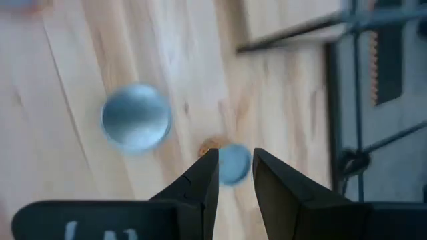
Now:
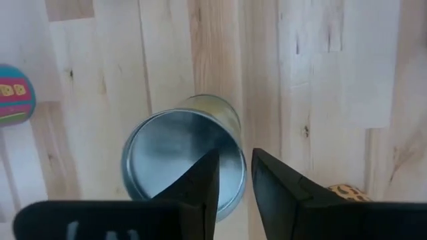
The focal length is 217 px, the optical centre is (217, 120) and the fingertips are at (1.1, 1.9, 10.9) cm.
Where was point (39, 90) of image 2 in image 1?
out of view
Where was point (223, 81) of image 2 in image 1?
[126, 83]
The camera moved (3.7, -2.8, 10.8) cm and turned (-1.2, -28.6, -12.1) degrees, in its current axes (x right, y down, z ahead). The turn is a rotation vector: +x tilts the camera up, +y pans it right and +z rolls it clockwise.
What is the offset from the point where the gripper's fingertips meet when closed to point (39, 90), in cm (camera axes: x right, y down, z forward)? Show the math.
Same point in image 1: out of view, so can't triangulate
Estimated depth ≈ 21.7 cm
Right of the camera ≈ -18.2 cm
Down from the camera ≈ -3.1 cm
Offset = (right, down, depth) - fingertips = (-18.2, -3.1, 21.7) - (1.1, 1.9, 10.9) = (-19.3, -5.0, 10.8) cm
Would closing now pinch that exact spot? no
